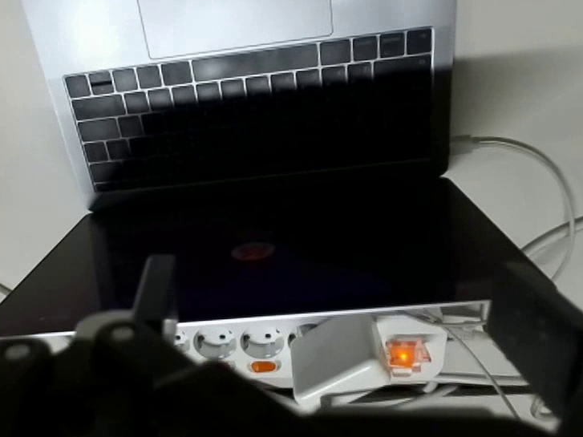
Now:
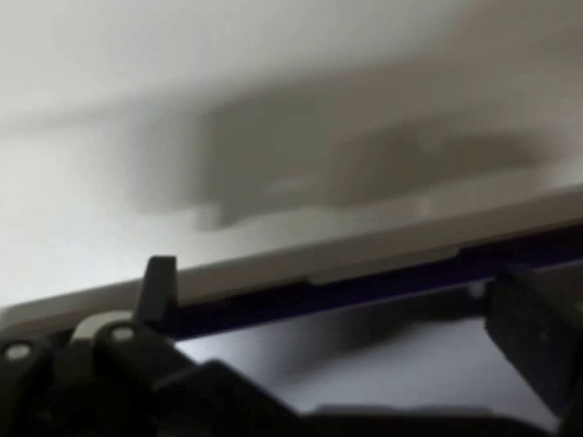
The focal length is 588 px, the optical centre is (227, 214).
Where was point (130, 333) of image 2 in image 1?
on the gripper
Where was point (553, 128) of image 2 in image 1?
out of view
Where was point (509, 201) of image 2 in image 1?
out of view
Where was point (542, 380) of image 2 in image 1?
on the gripper
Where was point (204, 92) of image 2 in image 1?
out of view
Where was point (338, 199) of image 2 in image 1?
out of view
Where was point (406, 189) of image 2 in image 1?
out of view
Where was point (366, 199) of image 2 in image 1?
out of view
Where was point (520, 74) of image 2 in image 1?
out of view
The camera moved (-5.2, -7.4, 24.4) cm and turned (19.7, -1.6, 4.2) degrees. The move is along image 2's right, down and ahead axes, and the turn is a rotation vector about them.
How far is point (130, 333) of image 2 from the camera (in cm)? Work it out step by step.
Match in image 1: it moves with the camera, so can't triangulate
Depth by eye ≈ 11.5 cm
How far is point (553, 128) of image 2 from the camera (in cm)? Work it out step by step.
Match in image 1: out of view, so can't triangulate
Depth by eye ≈ 18.5 cm
